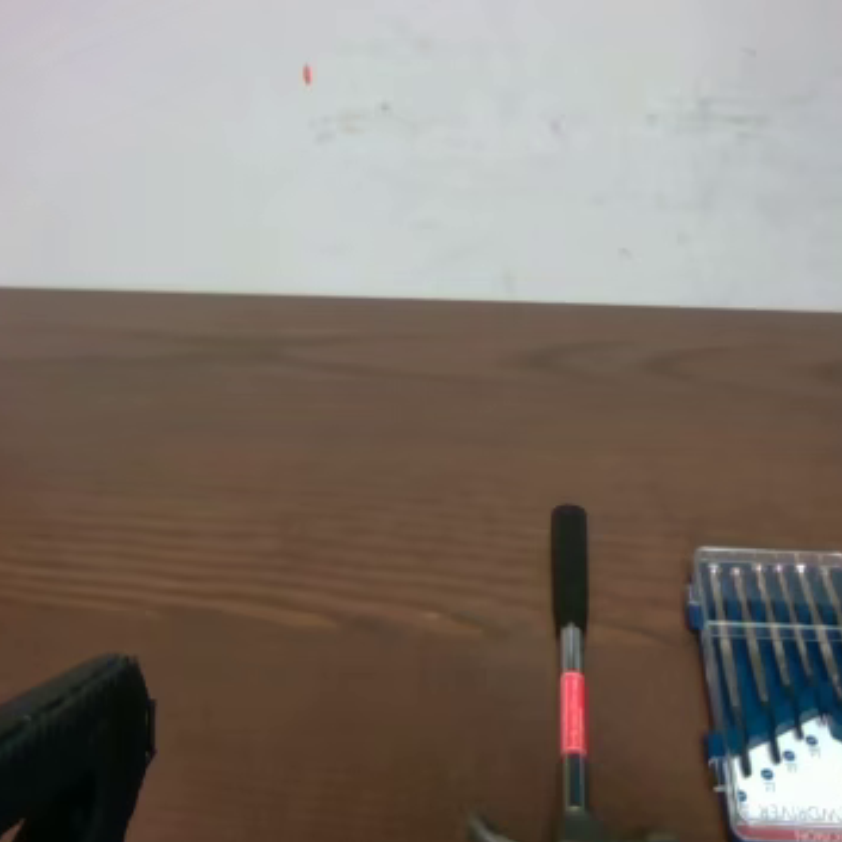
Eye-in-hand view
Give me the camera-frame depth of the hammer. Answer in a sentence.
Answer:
From the viewpoint of this photo, the hammer is 35 centimetres away.
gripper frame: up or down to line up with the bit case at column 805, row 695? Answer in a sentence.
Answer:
To aim directly at the bit case at column 805, row 695, the end effector must shift, in its own frame, down.
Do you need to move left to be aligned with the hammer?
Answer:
No
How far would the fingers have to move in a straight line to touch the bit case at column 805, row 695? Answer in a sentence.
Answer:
The Euclidean distance from the gripper fingertips to the bit case is 23 centimetres.
